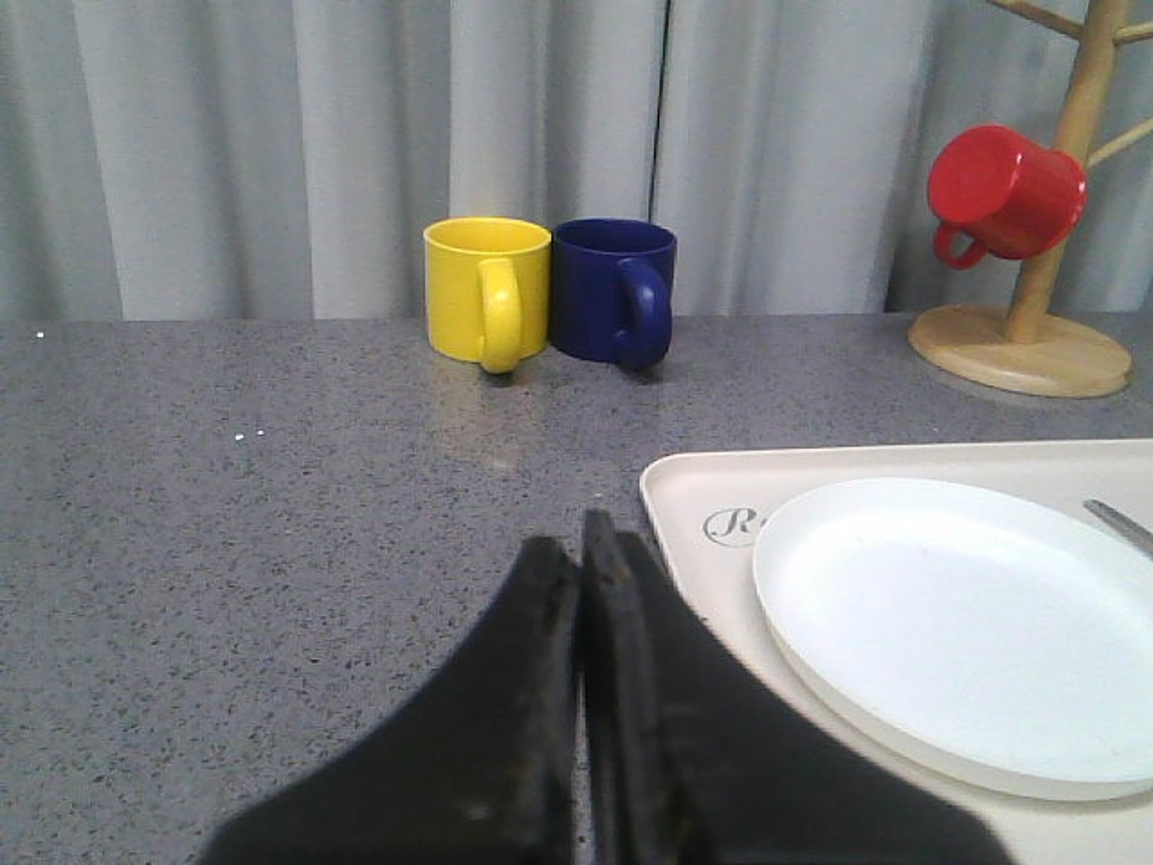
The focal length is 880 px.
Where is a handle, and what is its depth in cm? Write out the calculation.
Position in the image: (642, 343)
Opposite edges: (643, 258), (643, 368)
Apparent size = 368 - 258 = 110 px
Physical size ~ 7.4 cm
Depth = focal length * physical size / apparent size = 880 * 7.4 / 110 = 59.2 cm
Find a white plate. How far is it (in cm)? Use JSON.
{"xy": [966, 622], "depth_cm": 38.9}
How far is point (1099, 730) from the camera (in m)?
0.335
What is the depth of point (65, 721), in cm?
32.2
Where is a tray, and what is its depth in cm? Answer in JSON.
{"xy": [710, 503], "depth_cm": 46.7}
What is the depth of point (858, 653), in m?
0.369
